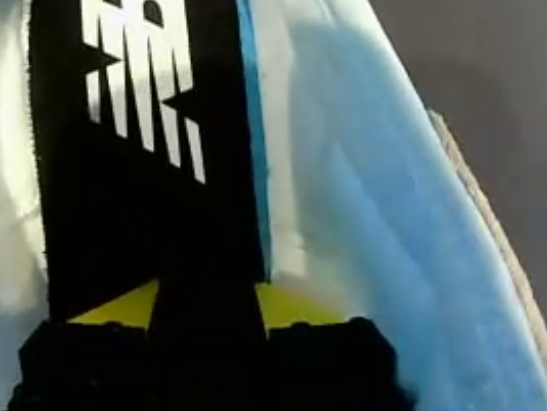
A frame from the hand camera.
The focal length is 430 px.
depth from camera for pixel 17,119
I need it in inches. 3.7 inches
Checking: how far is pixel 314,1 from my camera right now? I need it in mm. 60 millimetres
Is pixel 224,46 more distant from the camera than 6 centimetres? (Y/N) Y
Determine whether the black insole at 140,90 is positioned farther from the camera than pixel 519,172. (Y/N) N
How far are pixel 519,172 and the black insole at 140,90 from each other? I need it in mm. 156 millimetres
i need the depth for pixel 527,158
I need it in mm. 166 millimetres
